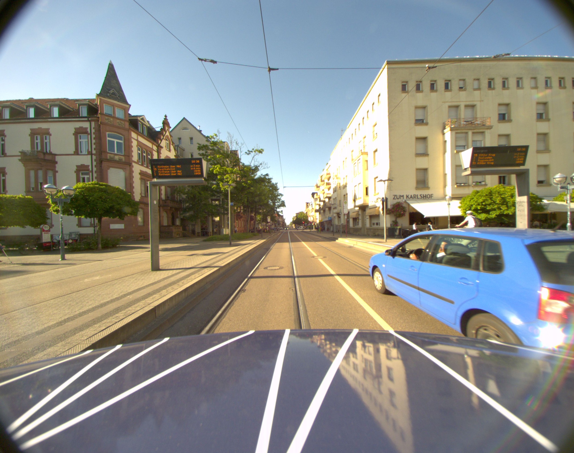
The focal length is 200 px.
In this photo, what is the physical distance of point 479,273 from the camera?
2182 mm

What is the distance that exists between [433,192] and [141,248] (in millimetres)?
28375

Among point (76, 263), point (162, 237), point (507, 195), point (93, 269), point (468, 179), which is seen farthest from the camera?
point (162, 237)

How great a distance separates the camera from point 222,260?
28.2 feet

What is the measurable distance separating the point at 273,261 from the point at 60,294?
7.00 m

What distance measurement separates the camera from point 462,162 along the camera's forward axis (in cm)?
625

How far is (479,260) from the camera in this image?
223cm

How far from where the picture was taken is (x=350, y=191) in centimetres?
3454

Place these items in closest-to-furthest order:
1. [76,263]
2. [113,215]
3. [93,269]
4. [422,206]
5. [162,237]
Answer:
1. [93,269]
2. [76,263]
3. [113,215]
4. [422,206]
5. [162,237]

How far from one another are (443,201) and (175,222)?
36410 millimetres

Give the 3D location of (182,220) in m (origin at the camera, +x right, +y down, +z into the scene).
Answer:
(-19.69, -1.45, 37.55)

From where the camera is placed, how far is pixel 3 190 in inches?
867

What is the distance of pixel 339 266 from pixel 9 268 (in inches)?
574

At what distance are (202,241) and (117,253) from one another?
9.74 meters

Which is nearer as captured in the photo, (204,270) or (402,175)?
(204,270)

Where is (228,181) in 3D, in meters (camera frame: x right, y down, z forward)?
(-6.10, -4.76, 20.54)

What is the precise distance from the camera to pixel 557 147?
21.0m

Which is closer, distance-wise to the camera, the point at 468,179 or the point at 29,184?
the point at 468,179

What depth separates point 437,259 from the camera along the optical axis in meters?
2.87

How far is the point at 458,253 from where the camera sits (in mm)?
2563

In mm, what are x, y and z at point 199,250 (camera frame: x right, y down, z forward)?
(-5968, 1472, 13511)

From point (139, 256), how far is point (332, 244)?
14.2 meters
